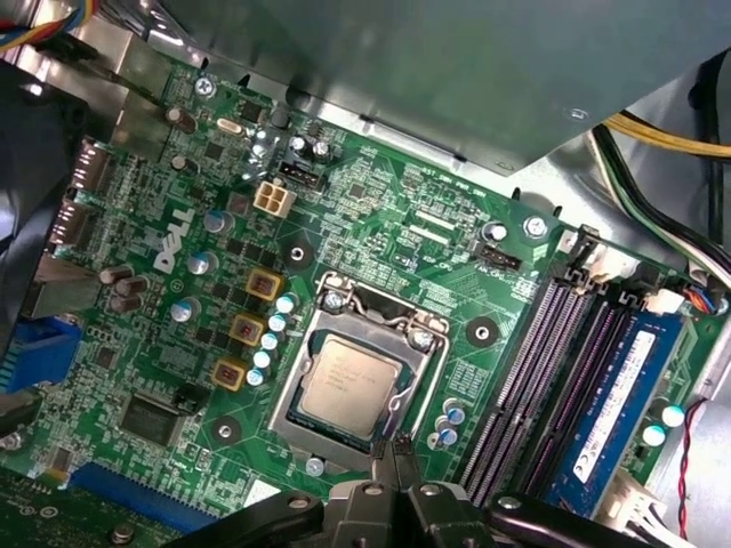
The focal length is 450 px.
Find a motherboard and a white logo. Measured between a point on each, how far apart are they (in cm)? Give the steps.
Motherboard: pixel (313, 296), depth ~ 17.2 cm
White logo: pixel (176, 233), depth ~ 17.3 cm
Difference in the image plane ~ 5.8 cm
Depth difference = 17.3 - 17.2 = 0.1 cm
Total distance = sqrt(difference in the image plane**2 + depth difference**2) = sqrt(5.8**2 + 0.1**2) = 5.8 cm
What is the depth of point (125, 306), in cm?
16.4
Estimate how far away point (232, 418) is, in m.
0.176
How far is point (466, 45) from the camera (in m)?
0.091
